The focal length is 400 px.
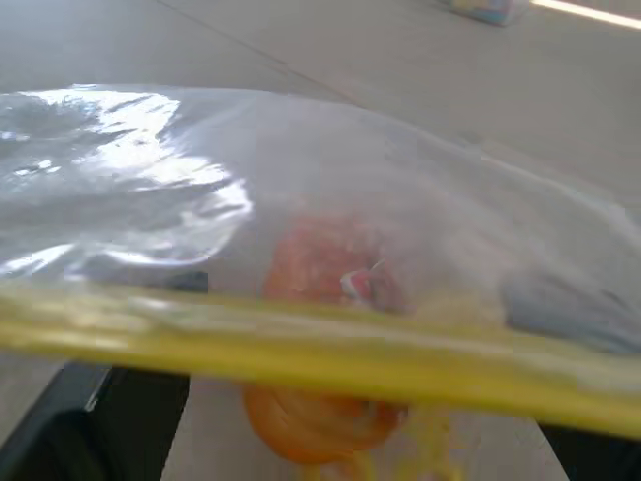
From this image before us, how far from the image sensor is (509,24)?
32.1 centimetres

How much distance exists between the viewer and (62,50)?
237 mm

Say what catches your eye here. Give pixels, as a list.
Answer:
- clear plastic bag (331, 201)

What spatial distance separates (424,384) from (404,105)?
0.594 ft

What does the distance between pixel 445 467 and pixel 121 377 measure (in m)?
0.079

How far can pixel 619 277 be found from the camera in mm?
147

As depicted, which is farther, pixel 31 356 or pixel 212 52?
pixel 212 52

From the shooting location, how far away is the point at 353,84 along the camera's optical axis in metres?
0.240

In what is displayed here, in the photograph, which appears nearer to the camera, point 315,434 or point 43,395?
point 43,395

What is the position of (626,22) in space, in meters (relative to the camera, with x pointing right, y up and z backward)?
(0.268, 0.187, -0.336)

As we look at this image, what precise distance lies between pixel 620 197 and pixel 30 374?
24.3cm

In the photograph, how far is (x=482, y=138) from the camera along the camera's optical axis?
209mm

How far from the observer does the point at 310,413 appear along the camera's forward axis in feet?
0.302

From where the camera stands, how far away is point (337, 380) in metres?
0.089

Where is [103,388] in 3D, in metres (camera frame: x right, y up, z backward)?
(-0.033, -0.023, -0.061)

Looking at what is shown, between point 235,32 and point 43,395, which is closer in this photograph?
point 43,395

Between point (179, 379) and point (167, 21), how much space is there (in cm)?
27.8

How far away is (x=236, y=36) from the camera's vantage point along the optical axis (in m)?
0.269
